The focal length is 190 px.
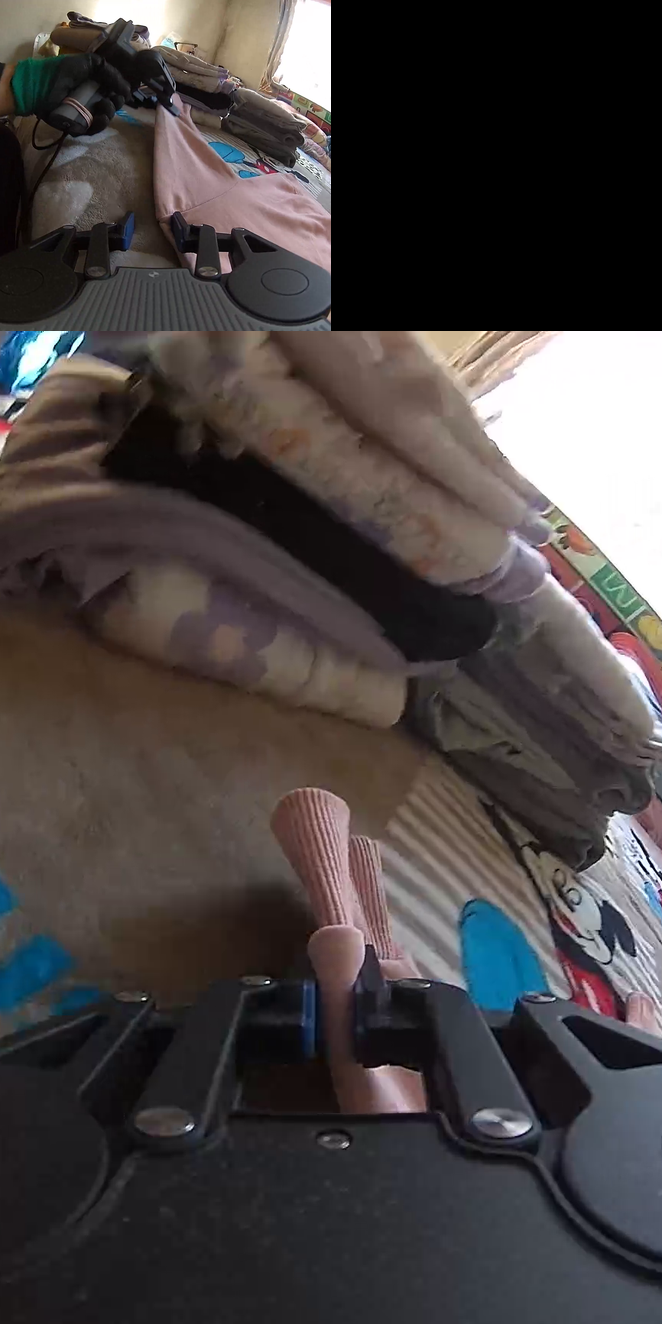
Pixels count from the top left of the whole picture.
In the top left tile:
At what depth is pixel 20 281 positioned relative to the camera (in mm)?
38

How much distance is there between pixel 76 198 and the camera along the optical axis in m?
0.147

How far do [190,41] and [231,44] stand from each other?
1.805ft

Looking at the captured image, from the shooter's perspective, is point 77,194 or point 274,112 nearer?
point 77,194

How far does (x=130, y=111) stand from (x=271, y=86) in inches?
65.88

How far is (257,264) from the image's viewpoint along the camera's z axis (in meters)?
0.057

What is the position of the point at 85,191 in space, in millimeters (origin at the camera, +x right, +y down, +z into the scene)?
(-70, 23, 157)

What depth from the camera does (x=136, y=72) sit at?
217mm

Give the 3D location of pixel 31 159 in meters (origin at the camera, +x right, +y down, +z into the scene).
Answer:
(-0.161, -0.009, 0.188)

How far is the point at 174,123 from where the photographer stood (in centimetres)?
27.1

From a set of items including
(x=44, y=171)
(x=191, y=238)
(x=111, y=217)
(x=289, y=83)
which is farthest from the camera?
(x=289, y=83)

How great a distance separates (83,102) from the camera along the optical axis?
172 mm

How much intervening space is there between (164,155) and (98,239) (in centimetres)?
14.5

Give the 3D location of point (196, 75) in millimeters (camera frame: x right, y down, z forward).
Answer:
(86, -239, 461)

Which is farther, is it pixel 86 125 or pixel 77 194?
pixel 86 125

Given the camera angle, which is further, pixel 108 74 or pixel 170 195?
pixel 108 74

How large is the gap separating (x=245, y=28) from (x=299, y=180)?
2.195 meters

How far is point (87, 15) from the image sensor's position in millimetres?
1084

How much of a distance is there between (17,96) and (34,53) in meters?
1.441

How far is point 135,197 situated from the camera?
0.557ft

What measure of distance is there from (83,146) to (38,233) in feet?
0.416

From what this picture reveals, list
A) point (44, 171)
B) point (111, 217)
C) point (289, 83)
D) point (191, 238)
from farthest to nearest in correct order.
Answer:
point (289, 83)
point (44, 171)
point (111, 217)
point (191, 238)

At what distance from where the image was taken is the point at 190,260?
0.115m
